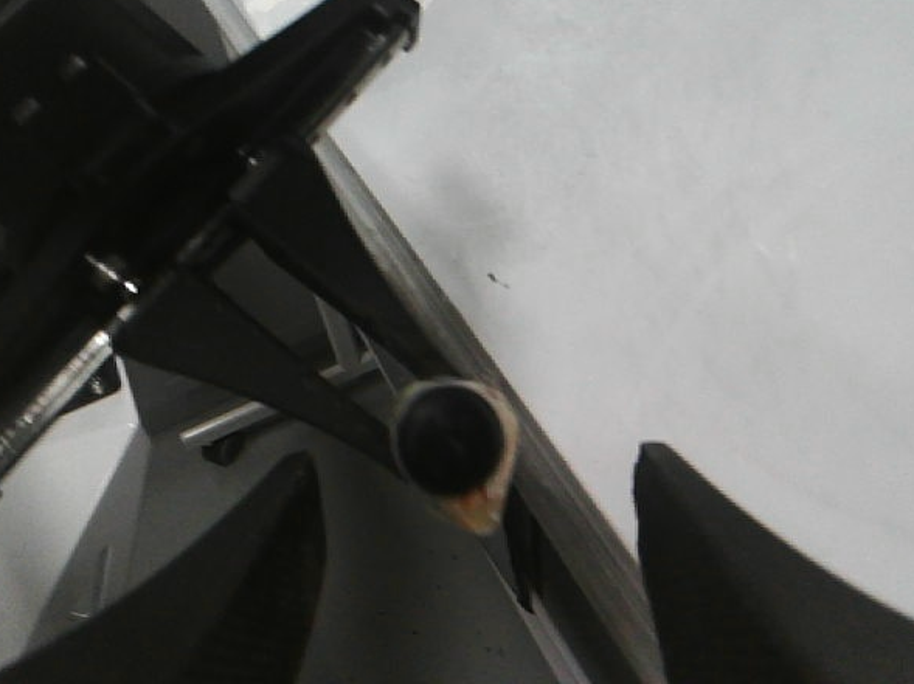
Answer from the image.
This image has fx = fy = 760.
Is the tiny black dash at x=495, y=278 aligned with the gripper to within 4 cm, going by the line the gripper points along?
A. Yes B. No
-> A.
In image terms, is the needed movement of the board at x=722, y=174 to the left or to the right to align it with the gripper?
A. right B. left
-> B.
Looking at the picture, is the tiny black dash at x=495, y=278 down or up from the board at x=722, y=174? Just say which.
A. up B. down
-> B.
